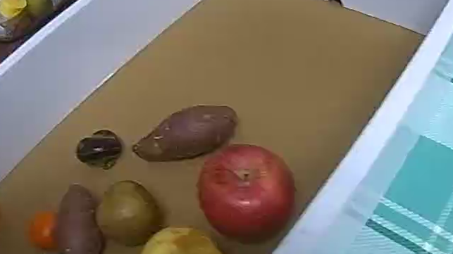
Would a person carrying the red apple over to the green-brown fruit at (128,211) have to move it toward the right or the left side of the photo? Answer: left
Does the width of the red apple fall short of 10 centimetres? Answer yes or no. Answer: yes
To get to the green-brown fruit at (128,211), what vertical direction in the photo does the white box at (362,157) need to move in? Answer: down
